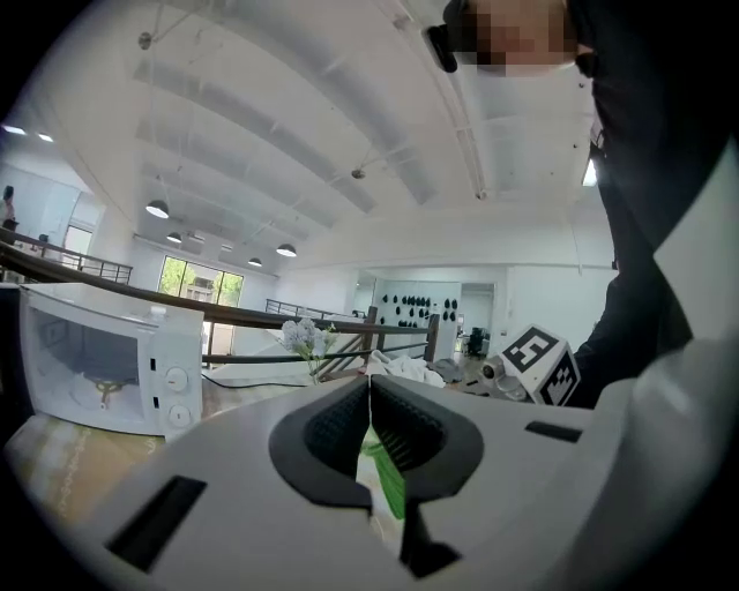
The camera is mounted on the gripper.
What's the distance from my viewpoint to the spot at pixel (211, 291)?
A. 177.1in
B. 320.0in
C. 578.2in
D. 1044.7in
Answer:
A.
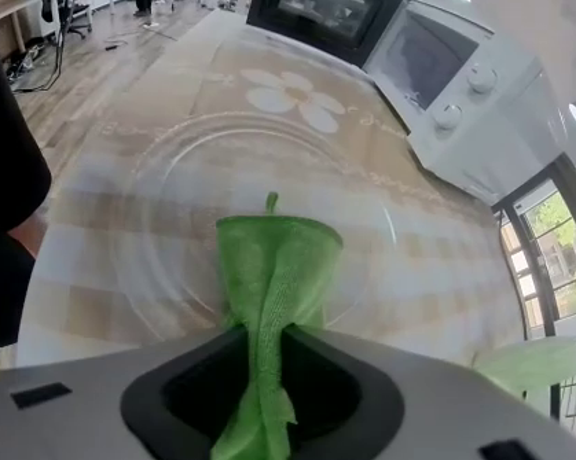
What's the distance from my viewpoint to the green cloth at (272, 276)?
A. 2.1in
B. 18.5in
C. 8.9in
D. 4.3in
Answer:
D.
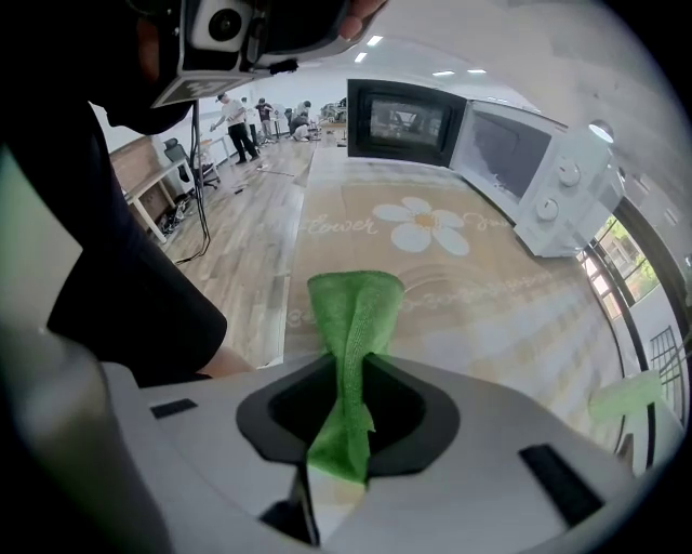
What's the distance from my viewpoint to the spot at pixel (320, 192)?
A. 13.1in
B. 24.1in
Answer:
A.
